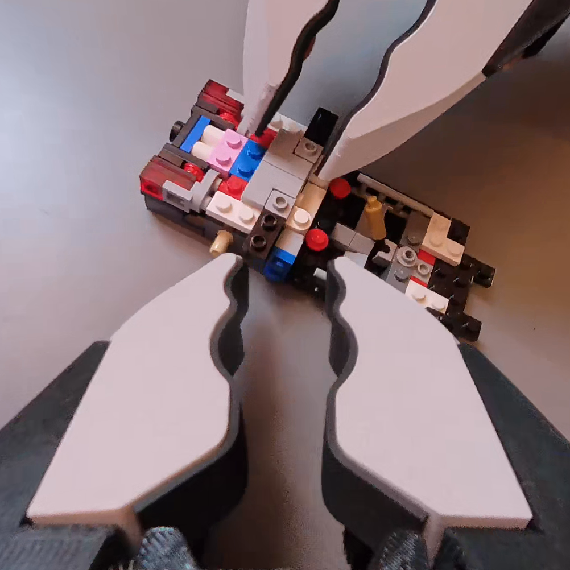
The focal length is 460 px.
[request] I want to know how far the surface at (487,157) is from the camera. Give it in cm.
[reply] 21.0
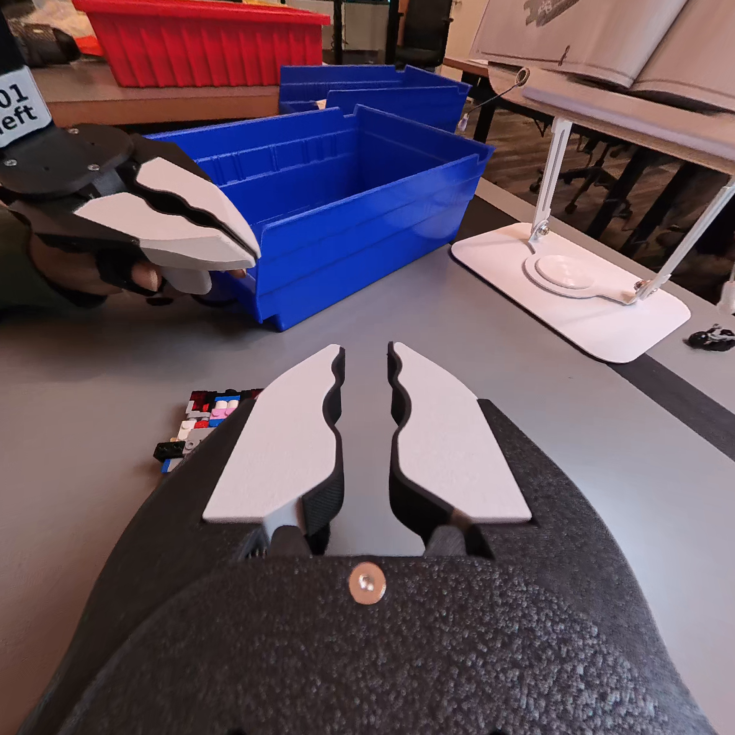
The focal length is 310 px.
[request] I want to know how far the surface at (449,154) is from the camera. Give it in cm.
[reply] 35.4
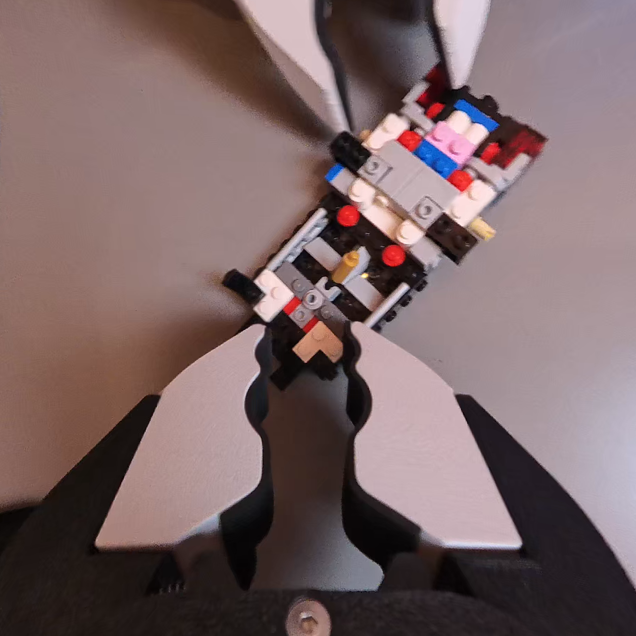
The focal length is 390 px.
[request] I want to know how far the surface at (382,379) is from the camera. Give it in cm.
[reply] 9.9
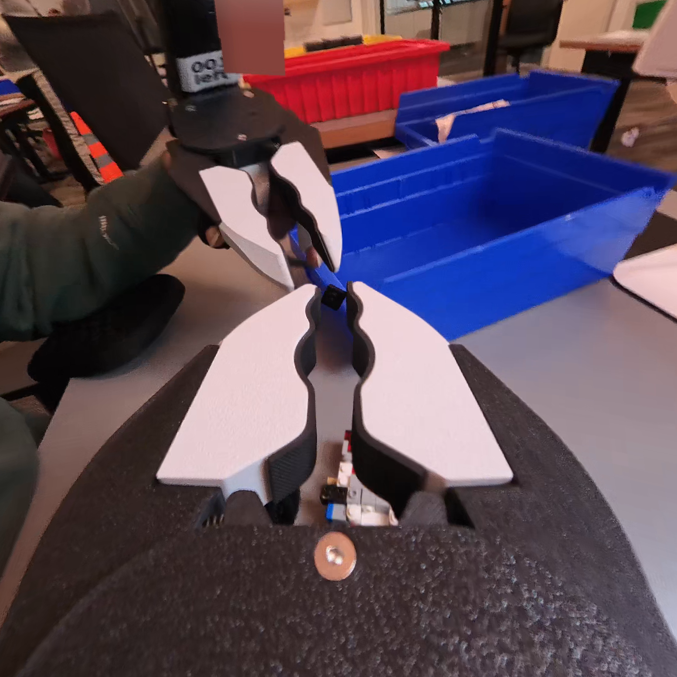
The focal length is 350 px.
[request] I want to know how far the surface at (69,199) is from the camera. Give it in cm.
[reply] 285.4
